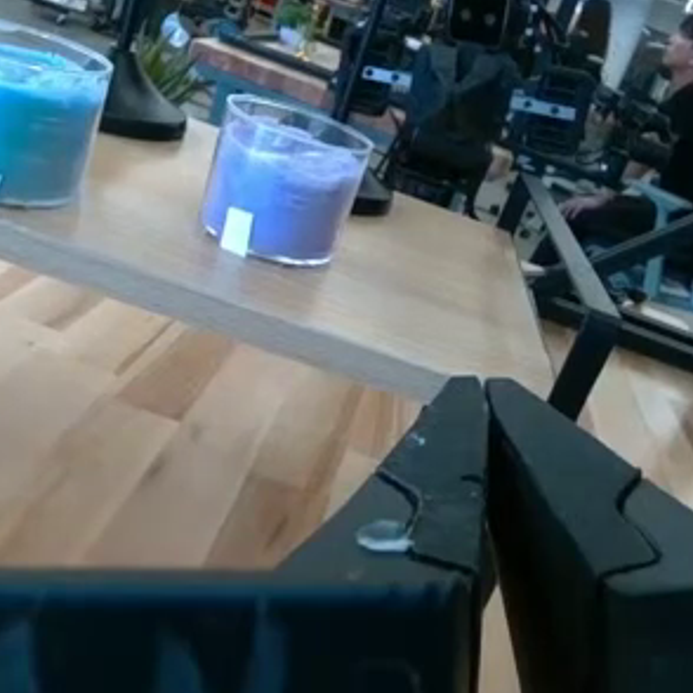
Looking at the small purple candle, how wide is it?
4.9 centimeters
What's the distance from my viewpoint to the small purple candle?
25.3 centimeters
